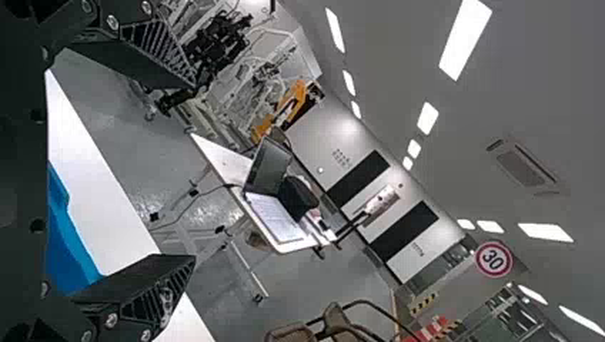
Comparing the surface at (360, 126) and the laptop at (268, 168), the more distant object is the surface at (360, 126).
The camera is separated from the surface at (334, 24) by 17.9 feet.
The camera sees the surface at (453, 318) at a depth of 22.5 feet.
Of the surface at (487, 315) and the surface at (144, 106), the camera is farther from the surface at (487, 315).
